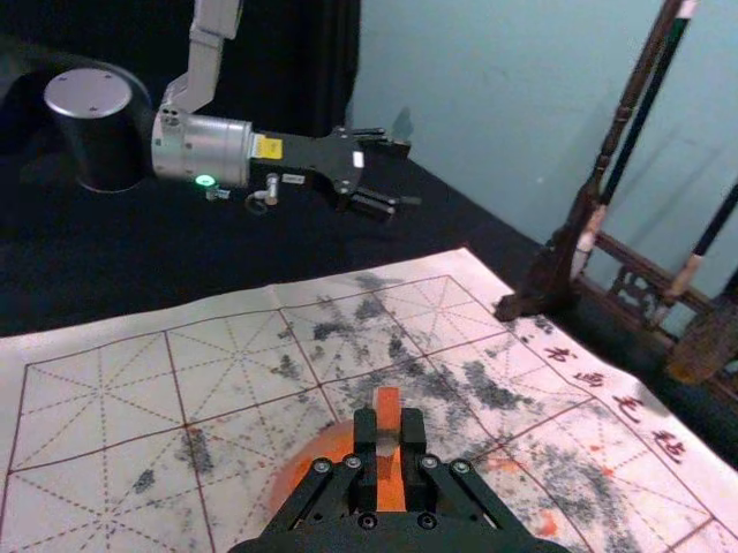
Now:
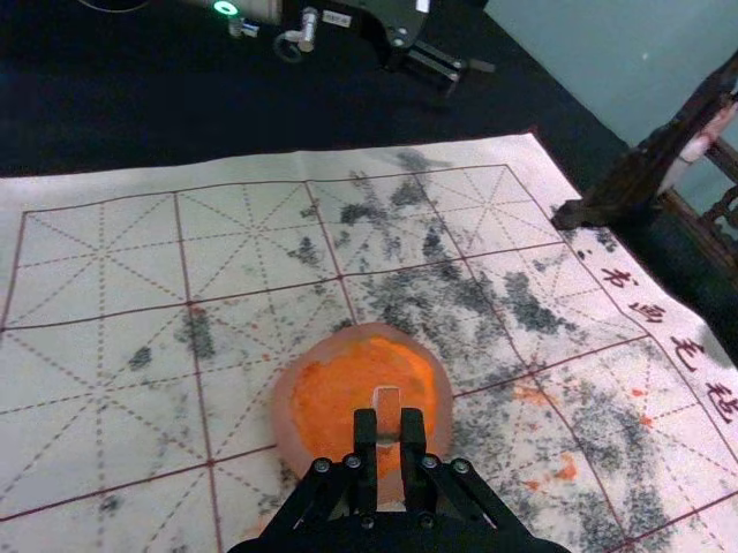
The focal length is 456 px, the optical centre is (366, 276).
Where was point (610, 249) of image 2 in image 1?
[548, 331]
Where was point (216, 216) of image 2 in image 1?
[203, 347]
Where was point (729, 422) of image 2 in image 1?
[679, 462]
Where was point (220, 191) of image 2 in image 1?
[205, 326]
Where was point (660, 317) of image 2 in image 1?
[600, 381]
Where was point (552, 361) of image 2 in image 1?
[517, 431]
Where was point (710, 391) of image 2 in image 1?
[657, 438]
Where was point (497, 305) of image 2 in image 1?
[461, 392]
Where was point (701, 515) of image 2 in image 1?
[676, 551]
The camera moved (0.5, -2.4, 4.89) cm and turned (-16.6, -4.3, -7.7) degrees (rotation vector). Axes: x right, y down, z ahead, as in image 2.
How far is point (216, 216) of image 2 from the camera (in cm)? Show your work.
Same point in image 1: (203, 347)
Lens distortion: small
With the camera's turn undone = (203, 347) rotated by (16.6, 4.3, 7.7) degrees = (241, 194)
Disparity in x = 241 - 216 = 25 px
Pixels from centre = 241 - 366 = -125 px
Depth = (focal length * move right - pixels from centre * move ahead) / disparity = (456 * 0.5 - (-125) * 4.89) / 25 = (228 - (-611.25)) / 25 = 839.25 / 25 = 33.6 cm
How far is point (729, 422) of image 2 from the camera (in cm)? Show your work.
Same point in image 1: (679, 462)
Lens distortion: small
With the camera's turn undone = (679, 462) rotated by (16.6, 4.3, 7.7) degrees = (684, 367)
Disparity in y = 367 - 422 = -55 px
Pixels from centre = 367 - 276 = 91 px
Depth = (focal length * move down - pixels from centre * move ahead) / disparity = (456 * (-2.4) - 91 * 4.89) / (-55) = (-1094.4 - 444.99) / (-55) = -1539.39 / (-55) = 28.0 cm
